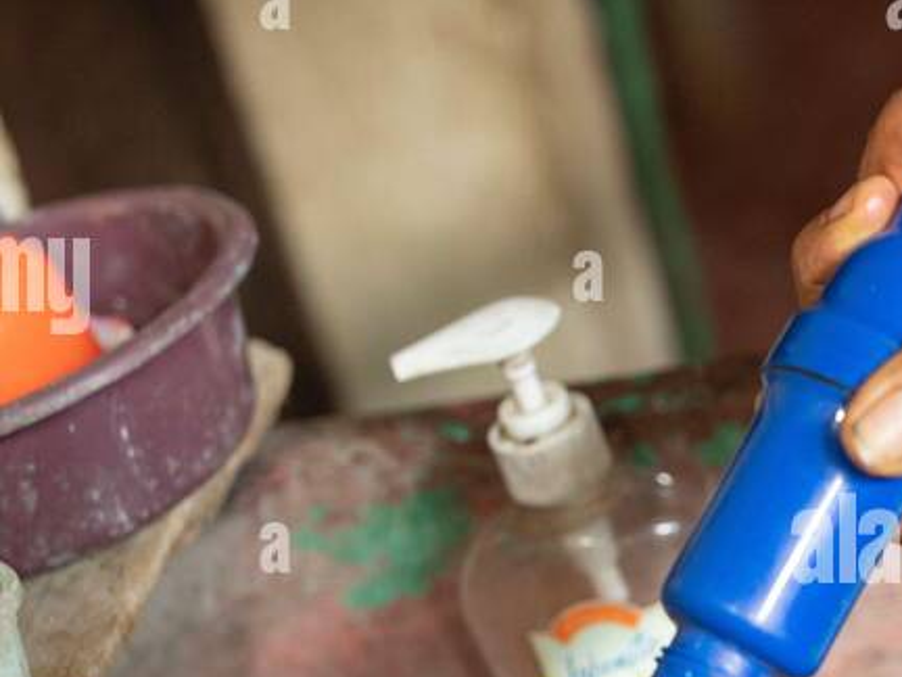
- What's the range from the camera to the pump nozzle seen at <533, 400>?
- About 99.7 centimeters.
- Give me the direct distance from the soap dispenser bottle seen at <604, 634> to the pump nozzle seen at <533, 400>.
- Roughly 6.3 centimeters in a straight line.
